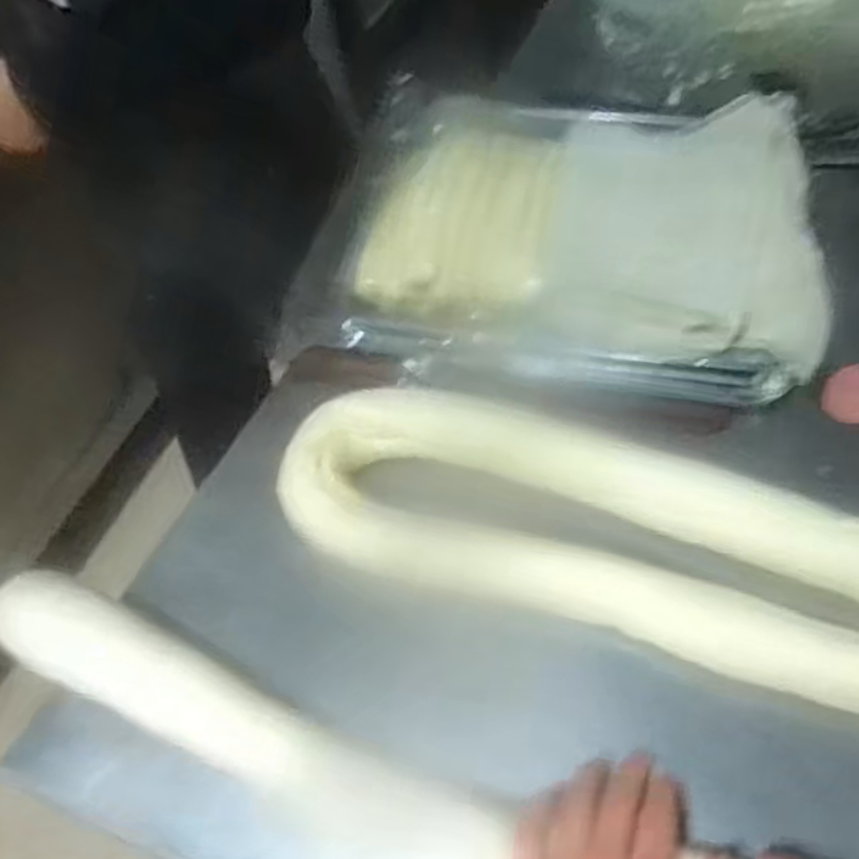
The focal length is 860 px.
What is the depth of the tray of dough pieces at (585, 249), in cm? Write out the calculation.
Endpoints: (337, 280), (827, 274)
Real size ≈ 41.8 cm
Size in the image = sqrt((827 - 337)^2 + (280 - 274)^2) = 490 px
Depth = focal length * real size / size in the image = 860 * 41.8 / 490 = 73.4 cm
